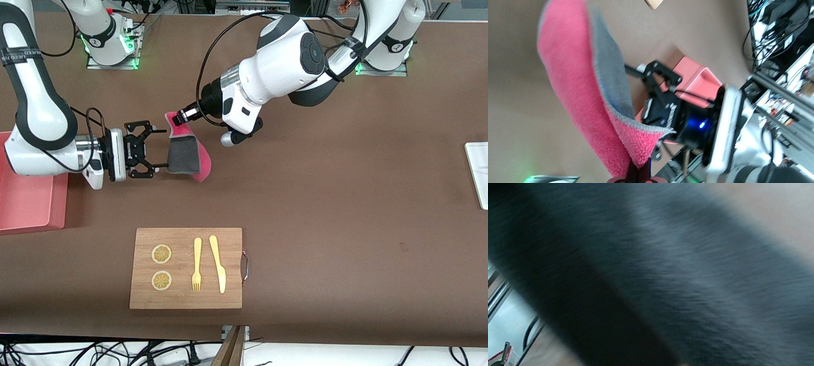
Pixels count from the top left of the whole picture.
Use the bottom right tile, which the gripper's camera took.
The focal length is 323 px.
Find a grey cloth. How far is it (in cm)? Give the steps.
Pixel: (676, 268)
Opposite edges: (566, 346), (697, 187)
Size in pixels = √((697 - 566)² + (346 - 187)²) = 206 px
True size ≈ 10.1 cm
Distance from the camera = focal length × true size / size in pixels = 323 × 10.1 / 206 = 15.8 cm
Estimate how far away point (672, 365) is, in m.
0.17
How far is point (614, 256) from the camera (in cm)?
14.5
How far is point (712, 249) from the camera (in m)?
0.15
